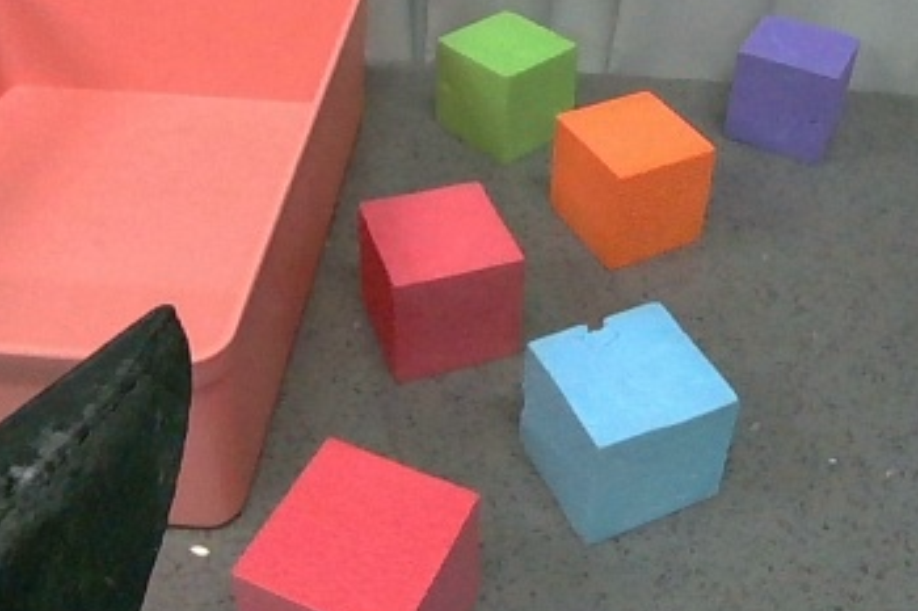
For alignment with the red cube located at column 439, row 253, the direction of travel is left.
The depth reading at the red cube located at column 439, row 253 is forty-five centimetres.
